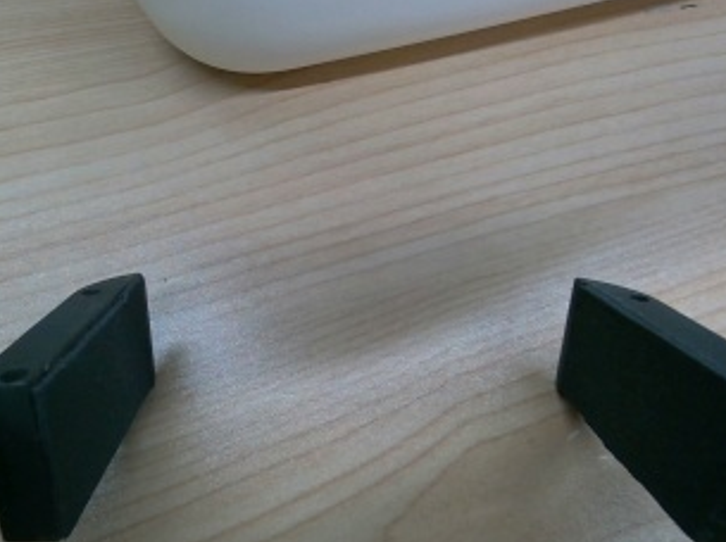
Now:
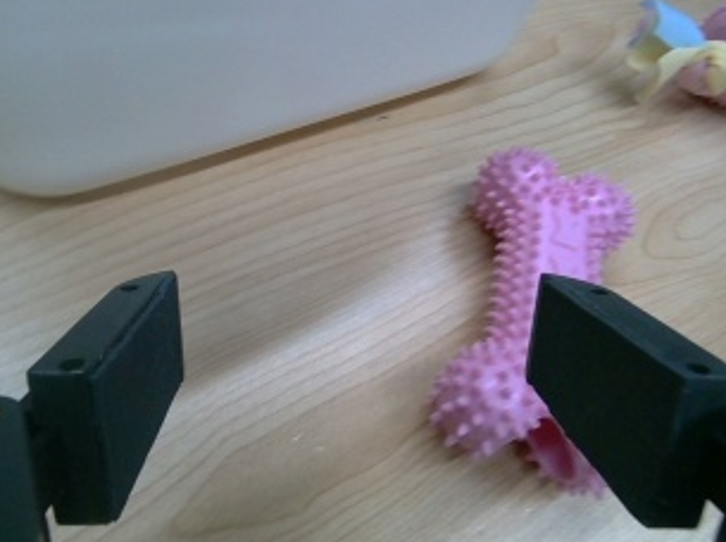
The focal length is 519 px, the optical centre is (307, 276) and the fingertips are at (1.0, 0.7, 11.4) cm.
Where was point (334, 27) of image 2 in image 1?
out of view
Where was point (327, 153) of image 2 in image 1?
[607, 48]
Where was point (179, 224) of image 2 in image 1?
[403, 124]
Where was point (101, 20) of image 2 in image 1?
out of view
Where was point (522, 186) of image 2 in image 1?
out of view
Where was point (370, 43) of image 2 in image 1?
out of view
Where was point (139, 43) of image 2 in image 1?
out of view
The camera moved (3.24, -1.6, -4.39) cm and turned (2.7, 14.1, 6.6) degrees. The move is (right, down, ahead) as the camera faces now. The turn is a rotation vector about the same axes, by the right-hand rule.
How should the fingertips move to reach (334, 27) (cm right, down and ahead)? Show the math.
Match in image 1: out of view, so can't triangulate
Depth ≈ 16.9 cm
Right of the camera = (x − centre x) × depth / focal length = (334 − 307) × 16.9 / 519 = 0.9 cm
Down from the camera = (y − centre y) × depth / focal length = (27 − 276) × 16.9 / 519 = -8.1 cm
Offset = (right, down, depth) − fingertips = (0.9, -8.1, 16.9) − (1.0, 0.7, 11.4) = (-0.1, -8.8, 5.5) cm
Between the fingers? no
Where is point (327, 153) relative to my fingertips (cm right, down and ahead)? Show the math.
Match in image 1: (607, 48)
Lens distortion: small
Without the rotation = (607, 48) rotated by (-2.7, -14.1, -6.6) degrees = (429, 74)
Disparity in x = 429 − 327 = 102 px
Pixels from centre = 429 − 307 = 122 px
Depth = (focal length × move right − pixels from centre × move ahead) / disparity = (519 × 3.24 − 122 × (-4.39)) / 102 = (1681.56 − (-535.58)) / 102 = 2217.14 / 102 = 21.7 cm
Right of the camera = (x − centre x) × depth / focal length = (327 − 307) × 21.7 / 519 = 0.8 cm
Down from the camera = (y − centre y) × depth / focal length = (153 − 276) × 21.7 / 519 = -5.1 cm
Offset = (right, down, depth) − fingertips = (0.8, -5.1, 21.7) − (1.0, 0.7, 11.4) = (-0.2, -5.8, 10.3) cm
Between the fingers? no
